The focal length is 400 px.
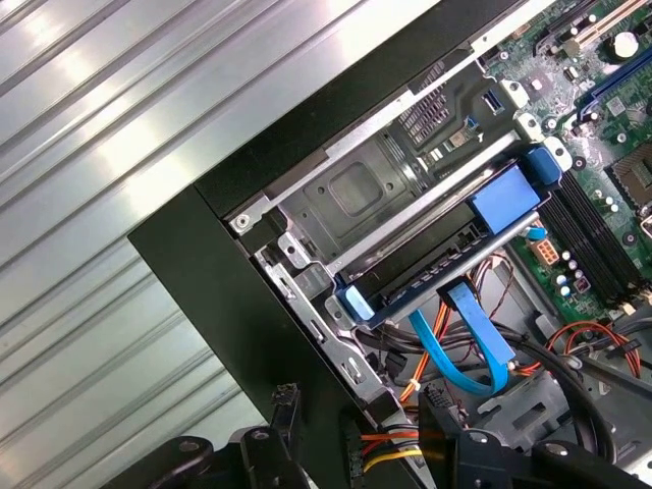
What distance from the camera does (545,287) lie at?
0.332 m

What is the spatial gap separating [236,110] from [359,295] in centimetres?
22.7

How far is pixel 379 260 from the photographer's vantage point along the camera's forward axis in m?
0.190

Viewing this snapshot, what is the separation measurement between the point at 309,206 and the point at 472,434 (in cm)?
25.7

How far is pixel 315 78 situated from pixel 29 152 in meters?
0.248

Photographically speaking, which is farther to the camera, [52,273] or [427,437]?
[52,273]

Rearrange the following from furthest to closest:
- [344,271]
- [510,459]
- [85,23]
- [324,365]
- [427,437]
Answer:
[85,23], [344,271], [324,365], [427,437], [510,459]

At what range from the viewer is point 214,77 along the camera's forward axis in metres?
0.336

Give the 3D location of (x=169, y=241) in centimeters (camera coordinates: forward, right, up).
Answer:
(16.7, -6.5, 0.3)

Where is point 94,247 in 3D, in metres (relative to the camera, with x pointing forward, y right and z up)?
(0.340, -0.197, 0.002)

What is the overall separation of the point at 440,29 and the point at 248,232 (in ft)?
0.384

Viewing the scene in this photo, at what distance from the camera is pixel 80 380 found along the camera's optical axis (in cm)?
34.3

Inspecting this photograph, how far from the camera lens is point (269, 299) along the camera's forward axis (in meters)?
0.169

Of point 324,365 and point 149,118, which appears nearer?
point 324,365

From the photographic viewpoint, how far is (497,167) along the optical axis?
19.4 centimetres

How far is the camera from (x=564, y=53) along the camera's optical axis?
0.324 meters

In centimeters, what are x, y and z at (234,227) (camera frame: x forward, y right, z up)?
(17.3, -3.9, 0.9)

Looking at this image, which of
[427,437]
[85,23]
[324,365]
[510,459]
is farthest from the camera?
[85,23]

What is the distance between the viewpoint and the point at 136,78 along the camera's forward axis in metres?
0.334

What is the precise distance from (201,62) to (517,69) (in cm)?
26.0

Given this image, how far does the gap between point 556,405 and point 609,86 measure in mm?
255

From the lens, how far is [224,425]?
347 mm

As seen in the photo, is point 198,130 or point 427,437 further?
point 198,130
